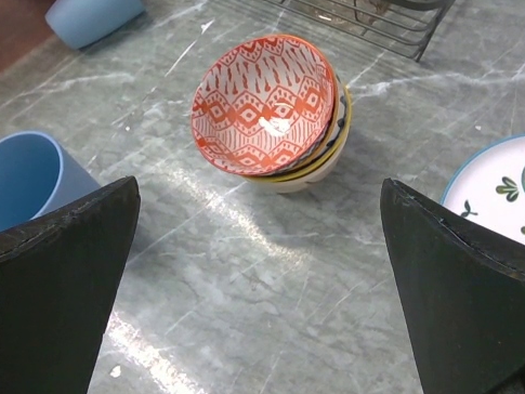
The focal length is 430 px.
(1) After a horizontal flip of this photo, the light-blue cup at <24, 176> would be on which side of the gripper: left or right?
1: right
2: left
Solution: 1
(2) If the light-blue cup at <24, 176> were nudged away from the picture's centre line, which way would it travel, right or left?
1: right
2: left
Solution: 2
